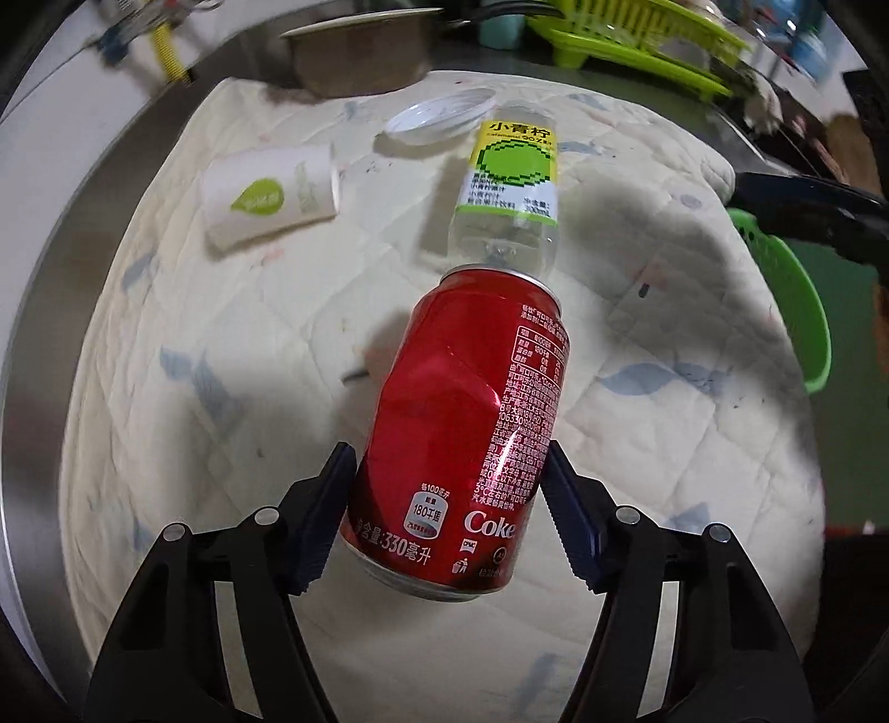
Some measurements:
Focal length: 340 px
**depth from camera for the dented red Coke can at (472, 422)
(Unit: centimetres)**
Close to 9.6 cm.

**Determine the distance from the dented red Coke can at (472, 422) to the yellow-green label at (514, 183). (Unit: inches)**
5.1 in or so.

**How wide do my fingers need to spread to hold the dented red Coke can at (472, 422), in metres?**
roughly 0.057 m

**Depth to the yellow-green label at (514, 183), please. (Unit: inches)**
Looks like 6.3 in.

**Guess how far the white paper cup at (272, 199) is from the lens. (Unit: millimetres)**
It's 169 mm away.

